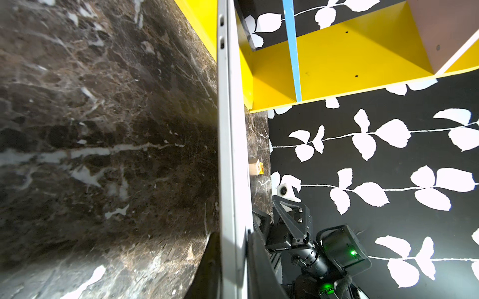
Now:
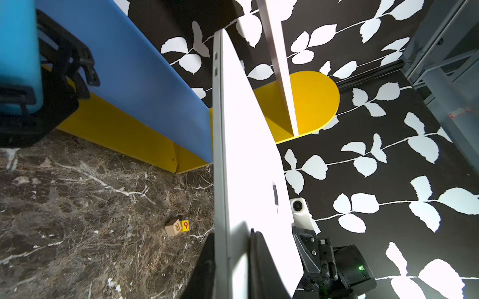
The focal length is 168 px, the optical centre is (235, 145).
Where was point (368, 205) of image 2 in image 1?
[460, 183]
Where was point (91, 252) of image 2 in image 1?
[204, 168]
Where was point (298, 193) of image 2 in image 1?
[366, 159]
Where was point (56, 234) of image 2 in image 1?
[179, 135]
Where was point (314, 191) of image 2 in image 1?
[388, 159]
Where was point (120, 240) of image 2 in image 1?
hidden
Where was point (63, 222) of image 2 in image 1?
[183, 122]
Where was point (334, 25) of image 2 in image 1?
out of view
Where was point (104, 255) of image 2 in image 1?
[212, 176]
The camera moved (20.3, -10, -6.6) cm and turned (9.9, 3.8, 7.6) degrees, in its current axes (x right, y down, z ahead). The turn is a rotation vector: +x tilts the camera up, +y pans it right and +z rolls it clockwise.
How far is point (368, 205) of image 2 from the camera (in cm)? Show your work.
Same point in image 1: (460, 183)
Lens distortion: small
Corrected for the turn = (460, 183) rotated by (-9.9, -3.8, -7.6) degrees = (444, 182)
Parallax in x = 444 - 368 = 76 px
Pixels from centre = 444 - 235 = 209 px
Depth = (focal length * move right - pixels from centre * move ahead) / parallax = (168 * 20.3 - 209 * (-6.6)) / 76 = (3410.4 - (-1379.4)) / 76 = 4789.8 / 76 = 63.0 cm
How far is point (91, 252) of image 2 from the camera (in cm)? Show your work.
Same point in image 1: (204, 168)
Lens distortion: small, but non-square pixels can throw off triangulation
Depth by eye ~ 30.1 cm
